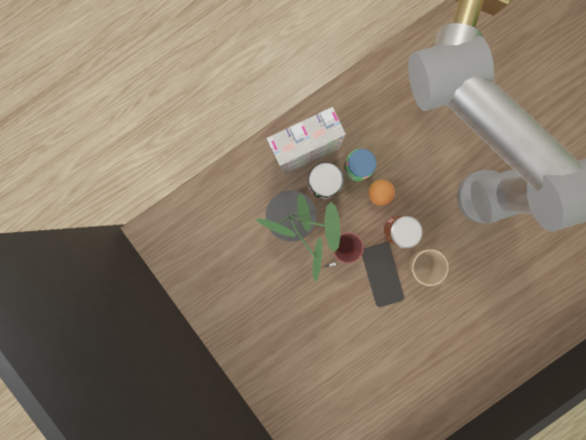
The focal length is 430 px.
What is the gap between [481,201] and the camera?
0.958 meters

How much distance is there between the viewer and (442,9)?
107.6 cm

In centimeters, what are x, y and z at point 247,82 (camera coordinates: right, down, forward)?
(-19.5, -59.9, 188.4)

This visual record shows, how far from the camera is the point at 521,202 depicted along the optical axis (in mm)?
808

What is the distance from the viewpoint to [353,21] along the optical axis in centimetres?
186.0

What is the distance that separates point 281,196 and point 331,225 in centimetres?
31.4

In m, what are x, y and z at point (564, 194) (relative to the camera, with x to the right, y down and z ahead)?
(0.427, -0.040, 0.648)

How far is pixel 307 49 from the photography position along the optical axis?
6.137 ft

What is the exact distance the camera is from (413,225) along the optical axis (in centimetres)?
98.2

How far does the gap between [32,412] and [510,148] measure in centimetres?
78.7

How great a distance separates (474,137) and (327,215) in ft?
1.952

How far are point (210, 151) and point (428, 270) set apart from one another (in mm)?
1156

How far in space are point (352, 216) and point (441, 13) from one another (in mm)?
569

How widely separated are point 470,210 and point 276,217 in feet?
1.595

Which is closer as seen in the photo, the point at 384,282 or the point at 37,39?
the point at 384,282

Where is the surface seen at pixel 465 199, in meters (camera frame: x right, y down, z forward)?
(0.433, -0.052, 1.050)

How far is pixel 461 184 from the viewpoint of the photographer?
1065 mm

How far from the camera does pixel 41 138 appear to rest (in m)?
1.923

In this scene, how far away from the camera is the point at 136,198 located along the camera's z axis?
191.3 cm
